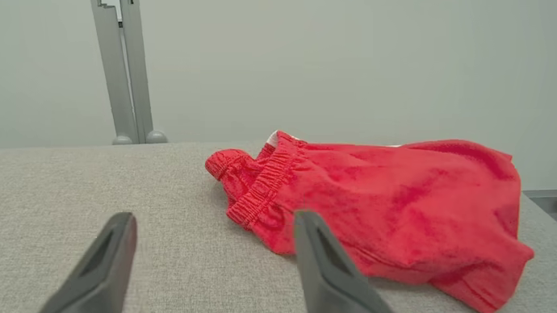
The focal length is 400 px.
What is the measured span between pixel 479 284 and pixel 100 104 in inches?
24.36

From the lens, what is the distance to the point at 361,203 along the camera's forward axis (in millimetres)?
257

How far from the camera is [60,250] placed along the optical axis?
0.250 metres

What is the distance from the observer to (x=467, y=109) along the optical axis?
2.617 feet

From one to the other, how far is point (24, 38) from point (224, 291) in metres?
0.580

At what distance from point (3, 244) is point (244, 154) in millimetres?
188

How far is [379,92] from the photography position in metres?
0.751

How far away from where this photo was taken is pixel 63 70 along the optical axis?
624 millimetres

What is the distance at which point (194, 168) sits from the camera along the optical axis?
37.2cm

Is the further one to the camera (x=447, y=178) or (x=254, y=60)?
(x=254, y=60)

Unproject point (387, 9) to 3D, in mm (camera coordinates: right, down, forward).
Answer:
(165, -229, 685)

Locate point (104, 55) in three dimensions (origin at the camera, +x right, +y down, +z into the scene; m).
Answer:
(-0.284, -0.169, 0.630)

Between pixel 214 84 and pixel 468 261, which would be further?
pixel 214 84

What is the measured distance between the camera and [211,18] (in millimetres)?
639

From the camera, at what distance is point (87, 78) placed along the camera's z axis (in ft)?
2.092

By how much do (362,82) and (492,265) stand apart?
53.1 centimetres

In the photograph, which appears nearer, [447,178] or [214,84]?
[447,178]

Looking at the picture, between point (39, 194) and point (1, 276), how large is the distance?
0.099 meters

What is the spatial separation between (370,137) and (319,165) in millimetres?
521

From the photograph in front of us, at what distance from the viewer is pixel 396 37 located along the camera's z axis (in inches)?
27.93

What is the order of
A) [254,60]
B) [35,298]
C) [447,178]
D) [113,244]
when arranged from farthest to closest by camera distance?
[254,60], [447,178], [35,298], [113,244]

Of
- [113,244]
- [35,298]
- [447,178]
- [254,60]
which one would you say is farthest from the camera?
[254,60]

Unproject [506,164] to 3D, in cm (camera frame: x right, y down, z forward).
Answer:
(15.1, 0.6, 30.0)
